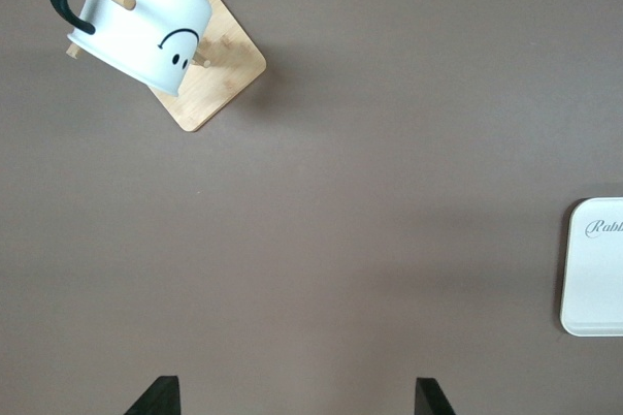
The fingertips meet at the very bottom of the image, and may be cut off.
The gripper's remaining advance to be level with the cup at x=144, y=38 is 17.2 centimeters.
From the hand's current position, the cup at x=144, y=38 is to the left.
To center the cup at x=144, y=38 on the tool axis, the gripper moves 13.2 centimeters left and 21.5 centimeters up.
